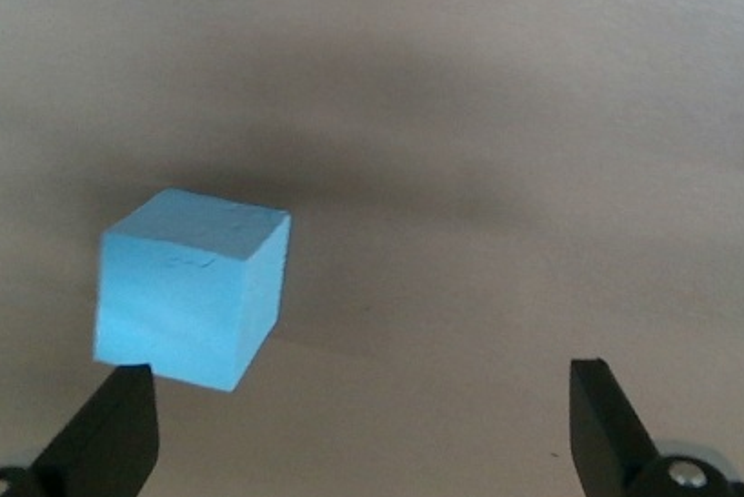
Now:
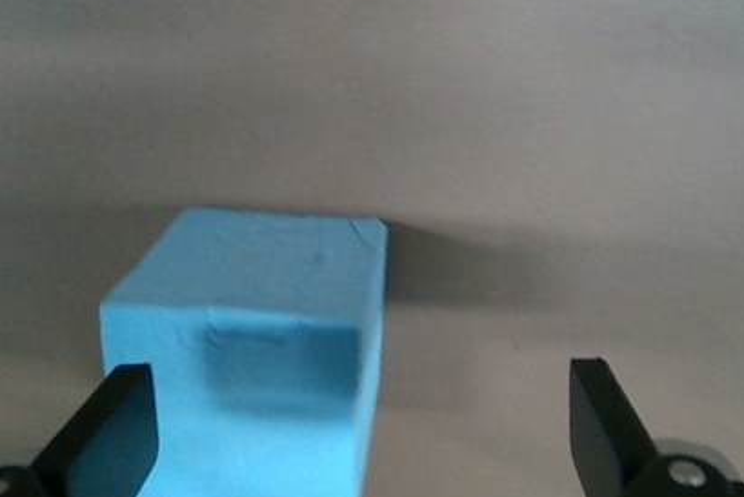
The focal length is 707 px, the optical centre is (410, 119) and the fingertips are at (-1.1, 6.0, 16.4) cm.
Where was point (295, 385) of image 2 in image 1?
[208, 292]
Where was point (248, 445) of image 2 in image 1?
[175, 318]
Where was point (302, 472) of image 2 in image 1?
[204, 345]
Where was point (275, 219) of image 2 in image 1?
[221, 202]
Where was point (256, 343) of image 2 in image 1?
[191, 266]
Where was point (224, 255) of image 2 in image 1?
[184, 217]
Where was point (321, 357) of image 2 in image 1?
[226, 279]
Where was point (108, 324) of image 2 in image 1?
[106, 244]
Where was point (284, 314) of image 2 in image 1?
[211, 253]
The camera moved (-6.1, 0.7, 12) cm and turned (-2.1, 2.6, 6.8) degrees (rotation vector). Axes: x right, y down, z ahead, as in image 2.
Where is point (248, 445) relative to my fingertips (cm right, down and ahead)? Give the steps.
Match in image 1: (175, 318)
Lens distortion: small
Without the rotation = (175, 318) rotated by (2.1, -2.6, -6.8) degrees = (166, 322)
Parallax in y = 322 - 445 = -123 px
Pixels from centre = 322 - 119 = 203 px
Depth = (focal length * move down - pixels from centre * move ahead) / parallax = (707 * 0.7 - 203 * 12) / (-123) = (494.9 - 2436) / (-123) = -1941.1 / (-123) = 15.8 cm
Right of the camera = (x - centre x) * depth / focal length = (248 - 410) * 15.8 / 707 = -3.6 cm
Down from the camera = (y - centre y) * depth / focal length = (445 - 119) * 15.8 / 707 = 7.3 cm
From the fingertips = (right, down, depth) - fingertips = (-3.6, 7.3, 15.8) - (-1.1, 6.0, 16.4) = (-2.5, 1.3, -0.6) cm
Between the fingers? maybe
